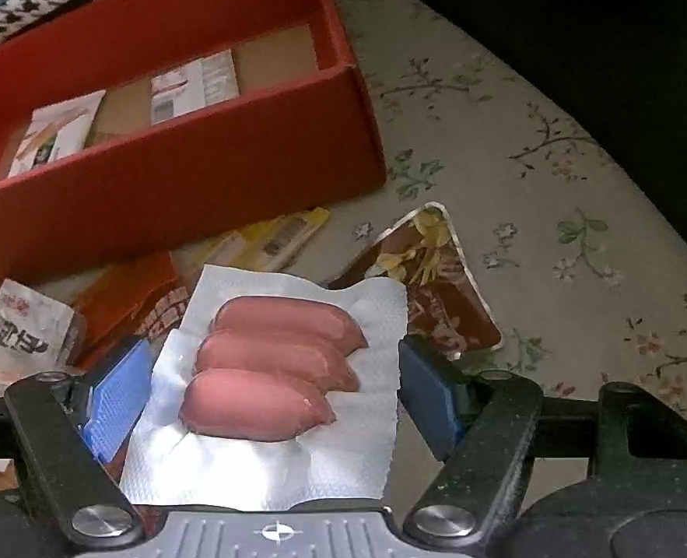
the brown packet at (x=435, y=289) distance from lens (cm):
22.0
measured depth of the red box at (x=139, y=195) (cm):
24.3
the brown packet at (x=435, y=289) distance from the red box at (x=139, y=195) (cm):
13.3
closer one (point (x=174, y=131), point (x=303, y=40)):
point (x=174, y=131)
